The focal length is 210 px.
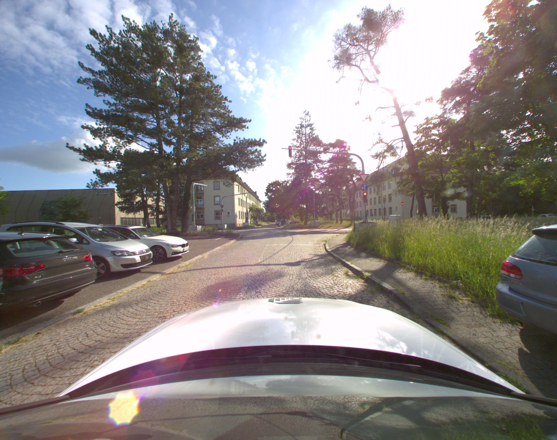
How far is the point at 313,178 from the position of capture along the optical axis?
38196 millimetres

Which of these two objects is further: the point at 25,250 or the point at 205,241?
the point at 205,241

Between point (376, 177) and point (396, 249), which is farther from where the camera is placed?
point (376, 177)

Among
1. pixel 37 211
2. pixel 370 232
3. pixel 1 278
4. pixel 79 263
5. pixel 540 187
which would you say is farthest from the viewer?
pixel 37 211

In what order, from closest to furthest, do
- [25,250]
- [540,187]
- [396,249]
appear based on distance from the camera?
[25,250] → [396,249] → [540,187]

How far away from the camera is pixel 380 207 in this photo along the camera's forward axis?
61.1 m

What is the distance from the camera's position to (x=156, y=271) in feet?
23.0

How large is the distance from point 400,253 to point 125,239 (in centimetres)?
899

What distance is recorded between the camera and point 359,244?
10.0 metres

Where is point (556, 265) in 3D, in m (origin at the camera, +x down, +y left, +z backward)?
(0.47, -2.81, -2.14)

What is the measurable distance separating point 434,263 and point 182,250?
351 inches

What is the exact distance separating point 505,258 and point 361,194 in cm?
7629

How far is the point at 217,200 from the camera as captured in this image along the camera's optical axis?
49908 mm

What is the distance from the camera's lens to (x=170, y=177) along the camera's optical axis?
16.1 metres

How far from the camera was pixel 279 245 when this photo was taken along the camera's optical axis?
40.7 feet

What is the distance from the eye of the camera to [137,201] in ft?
138

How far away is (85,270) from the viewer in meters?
4.22

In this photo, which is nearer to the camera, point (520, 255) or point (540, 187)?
point (520, 255)

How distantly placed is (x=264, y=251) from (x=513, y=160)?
19325 millimetres

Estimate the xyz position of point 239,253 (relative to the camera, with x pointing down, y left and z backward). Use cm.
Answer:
(166, 212, -1017)

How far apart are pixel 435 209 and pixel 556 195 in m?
37.6

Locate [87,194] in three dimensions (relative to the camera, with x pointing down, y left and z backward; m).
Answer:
(-5.72, 45.98, -49.23)

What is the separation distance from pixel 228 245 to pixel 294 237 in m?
6.40
